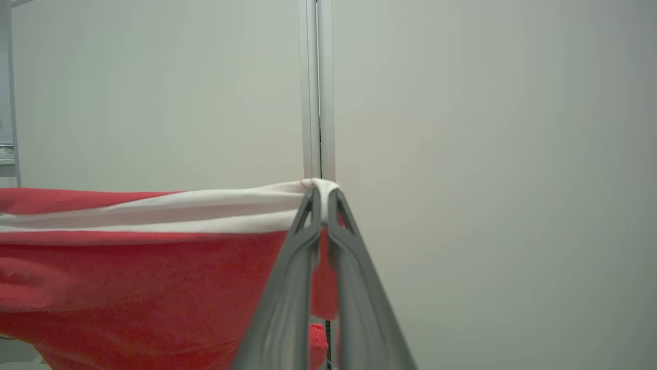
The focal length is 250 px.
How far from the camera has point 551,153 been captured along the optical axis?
0.473m

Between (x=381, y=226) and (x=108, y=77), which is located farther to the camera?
(x=108, y=77)

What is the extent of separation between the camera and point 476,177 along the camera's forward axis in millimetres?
506

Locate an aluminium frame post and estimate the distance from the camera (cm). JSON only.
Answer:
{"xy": [313, 85], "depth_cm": 56.9}

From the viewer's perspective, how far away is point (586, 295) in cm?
47.0

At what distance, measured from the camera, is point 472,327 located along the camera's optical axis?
520mm

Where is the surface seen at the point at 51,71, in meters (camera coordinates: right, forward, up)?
(-0.791, 0.687, 0.315)

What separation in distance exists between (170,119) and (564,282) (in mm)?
955

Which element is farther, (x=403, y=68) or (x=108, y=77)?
(x=108, y=77)

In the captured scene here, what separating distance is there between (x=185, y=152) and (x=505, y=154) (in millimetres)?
727

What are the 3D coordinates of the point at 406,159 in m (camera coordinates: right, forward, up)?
(0.170, 0.532, 0.047)

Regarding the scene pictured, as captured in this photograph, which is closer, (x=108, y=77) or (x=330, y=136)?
(x=330, y=136)

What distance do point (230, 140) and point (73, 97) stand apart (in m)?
0.503

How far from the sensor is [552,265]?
0.483 m

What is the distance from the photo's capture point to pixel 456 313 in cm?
52.6

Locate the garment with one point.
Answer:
[144, 278]

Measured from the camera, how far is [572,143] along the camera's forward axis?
1.519 feet

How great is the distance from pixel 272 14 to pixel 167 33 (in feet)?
0.913

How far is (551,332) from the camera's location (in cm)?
48.8
